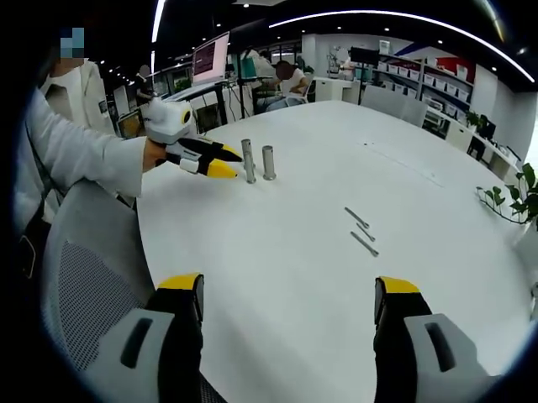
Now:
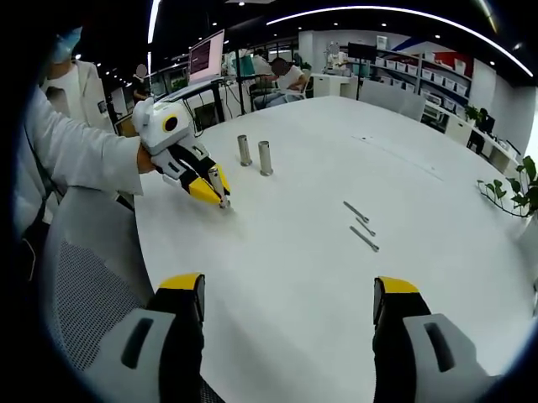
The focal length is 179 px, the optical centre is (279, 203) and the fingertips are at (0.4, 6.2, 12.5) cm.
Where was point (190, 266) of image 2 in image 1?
[190, 266]
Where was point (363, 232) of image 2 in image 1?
[363, 237]
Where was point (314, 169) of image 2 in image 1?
[317, 174]
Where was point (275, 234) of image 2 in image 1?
[277, 238]
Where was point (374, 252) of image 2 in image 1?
[373, 257]
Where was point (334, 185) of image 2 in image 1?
[336, 190]
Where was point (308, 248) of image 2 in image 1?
[310, 252]
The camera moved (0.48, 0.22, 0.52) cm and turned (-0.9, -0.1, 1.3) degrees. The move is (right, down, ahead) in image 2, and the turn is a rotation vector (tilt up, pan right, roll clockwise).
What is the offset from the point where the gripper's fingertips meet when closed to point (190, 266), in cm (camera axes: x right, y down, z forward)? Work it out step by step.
Same point in image 1: (190, 266)
Lens distortion: too large to triangulate
Estimated depth: about 20.5 cm
Right of the camera: about -11.9 cm
Down from the camera: about 8.4 cm
Offset = (right, down, depth) - fingertips = (-11.9, 8.4, 20.5) - (0.4, 6.2, 12.5) = (-12.3, 2.2, 8.0) cm
Between the fingers? no
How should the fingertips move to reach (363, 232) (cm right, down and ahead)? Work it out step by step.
Same point in image 1: (363, 237)
Lens distortion: small
With the camera's turn undone = (363, 237) rotated by (0.9, 0.1, -1.3) degrees = (364, 232)
Parallax in x = 364 - 363 = 1 px, too small to triangulate
Estimated depth: about 23.0 cm
Right of the camera: about 11.9 cm
Down from the camera: about 4.1 cm
Offset = (right, down, depth) - fingertips = (11.9, 4.1, 23.0) - (0.4, 6.2, 12.5) = (11.5, -2.1, 10.5) cm
Between the fingers? no
